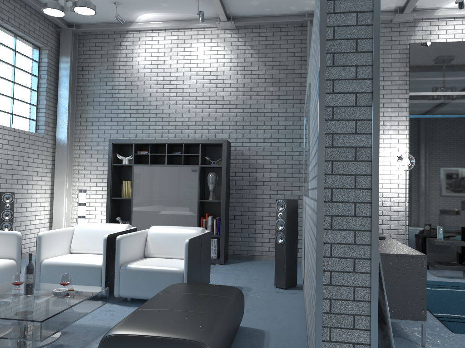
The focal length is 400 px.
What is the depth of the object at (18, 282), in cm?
324.5
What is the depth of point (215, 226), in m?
6.270
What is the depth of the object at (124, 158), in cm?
656.6
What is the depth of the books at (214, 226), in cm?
629.4
